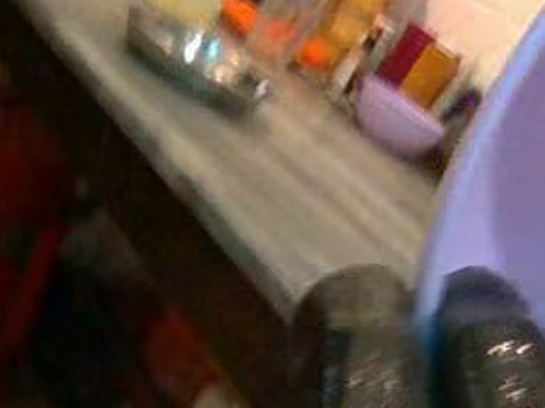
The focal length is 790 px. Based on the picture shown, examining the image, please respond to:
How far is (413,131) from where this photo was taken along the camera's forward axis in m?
1.07

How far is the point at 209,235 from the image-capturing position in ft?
1.74

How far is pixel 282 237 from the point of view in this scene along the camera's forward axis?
1.766 feet

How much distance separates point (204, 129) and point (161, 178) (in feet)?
0.35

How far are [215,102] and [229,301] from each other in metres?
0.28

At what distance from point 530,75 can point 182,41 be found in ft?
2.54

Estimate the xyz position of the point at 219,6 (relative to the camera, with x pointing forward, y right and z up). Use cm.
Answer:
(104.2, -6.2, 24.4)

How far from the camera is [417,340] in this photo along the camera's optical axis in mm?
75

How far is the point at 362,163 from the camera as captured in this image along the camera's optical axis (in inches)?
36.52

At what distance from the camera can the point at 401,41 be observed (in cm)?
123.3

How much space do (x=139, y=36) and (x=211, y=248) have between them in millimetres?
281

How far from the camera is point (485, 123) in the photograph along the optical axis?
8.2 cm

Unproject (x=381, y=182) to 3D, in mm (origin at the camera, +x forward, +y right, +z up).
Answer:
(894, 124, 24)

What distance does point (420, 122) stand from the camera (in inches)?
41.54

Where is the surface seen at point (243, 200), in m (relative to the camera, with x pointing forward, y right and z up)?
(0.558, -0.019, 0.002)

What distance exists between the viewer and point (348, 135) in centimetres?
102.5
